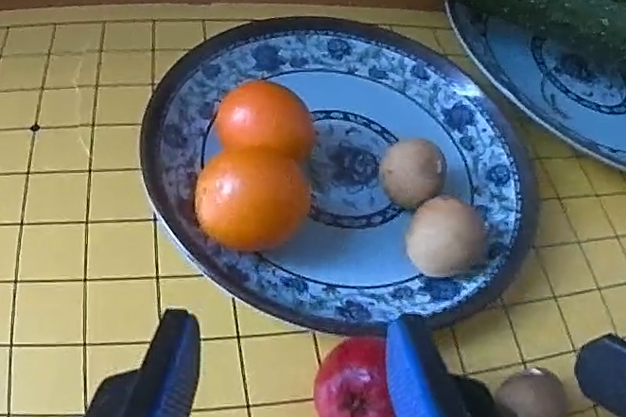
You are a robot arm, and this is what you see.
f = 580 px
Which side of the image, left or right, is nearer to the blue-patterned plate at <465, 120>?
right
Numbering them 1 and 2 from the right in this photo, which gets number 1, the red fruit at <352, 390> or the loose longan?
the loose longan
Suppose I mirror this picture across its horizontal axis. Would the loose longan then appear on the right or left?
right
